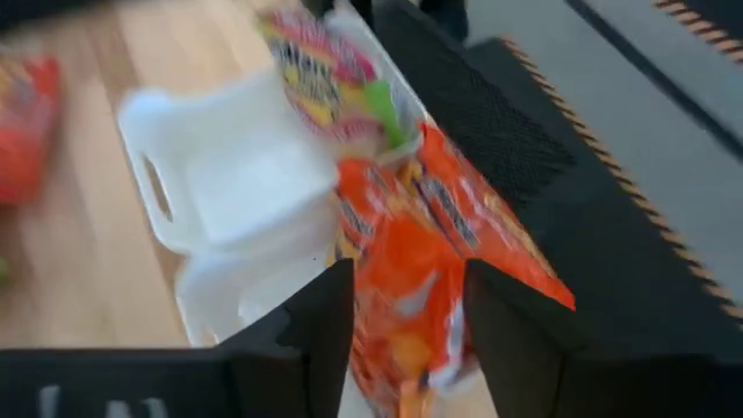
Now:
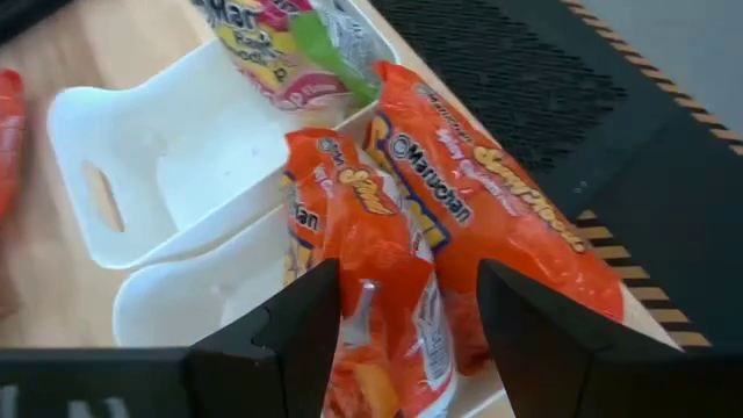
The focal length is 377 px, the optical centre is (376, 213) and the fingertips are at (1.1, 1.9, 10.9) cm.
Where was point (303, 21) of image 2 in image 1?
[376, 86]
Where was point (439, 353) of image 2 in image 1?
[459, 333]
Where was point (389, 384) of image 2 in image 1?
[425, 344]
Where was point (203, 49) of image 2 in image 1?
[255, 77]
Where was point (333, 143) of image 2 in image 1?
[375, 173]
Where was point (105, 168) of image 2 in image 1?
[154, 160]
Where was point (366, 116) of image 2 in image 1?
[404, 158]
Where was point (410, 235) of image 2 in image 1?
[444, 250]
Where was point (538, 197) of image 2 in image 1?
[525, 236]
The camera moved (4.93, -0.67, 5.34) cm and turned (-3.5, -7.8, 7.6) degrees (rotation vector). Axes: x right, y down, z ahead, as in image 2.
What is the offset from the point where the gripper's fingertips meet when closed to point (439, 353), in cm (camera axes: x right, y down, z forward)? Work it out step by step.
Same point in image 1: (459, 333)
Lens distortion: small
Without the rotation = (459, 333) rotated by (3.5, 7.8, -7.6) degrees = (527, 297)
Parallax in x = 527 − 439 = 88 px
Pixels from centre = 527 − 376 = 151 px
Depth = (focal length × move right − pixels from centre × move ahead) ÷ parallax = (377 × 4.93 − 151 × 5.34) ÷ 88 = (1858.61 − 806.34) ÷ 88 = 1052.27 ÷ 88 = 12.0 cm
Right of the camera = (x − centre x) × depth ÷ focal length = (439 − 376) × 12.0 ÷ 377 = 2.0 cm
Down from the camera = (y − centre y) × depth ÷ focal length = (353 − 213) × 12.0 ÷ 377 = 4.5 cm
Offset = (right, down, depth) − fingertips = (2.0, 4.5, 12.0) − (1.1, 1.9, 10.9) = (0.9, 2.6, 1.1) cm
Would closing now pinch that exact spot? no
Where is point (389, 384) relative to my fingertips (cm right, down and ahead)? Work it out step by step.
Same point in image 1: (425, 344)
Lens distortion: small
Without the rotation = (425, 344) rotated by (3.5, 7.8, -7.6) degrees = (493, 311)
Parallax in x = 493 − 389 = 104 px
Pixels from centre = 493 − 376 = 117 px
Depth = (focal length × move right − pixels from centre × move ahead) ÷ parallax = (377 × 4.93 − 117 × 5.34) ÷ 104 = (1858.61 − 624.78) ÷ 104 = 1233.83 ÷ 104 = 11.9 cm
Right of the camera = (x − centre x) × depth ÷ focal length = (389 − 376) × 11.9 ÷ 377 = 0.4 cm
Down from the camera = (y − centre y) × depth ÷ focal length = (384 − 213) × 11.9 ÷ 377 = 5.4 cm
Offset = (right, down, depth) − fingertips = (0.4, 5.4, 11.9) − (1.1, 1.9, 10.9) = (-0.7, 3.5, 1.0) cm
Would closing now pinch that exact spot? no
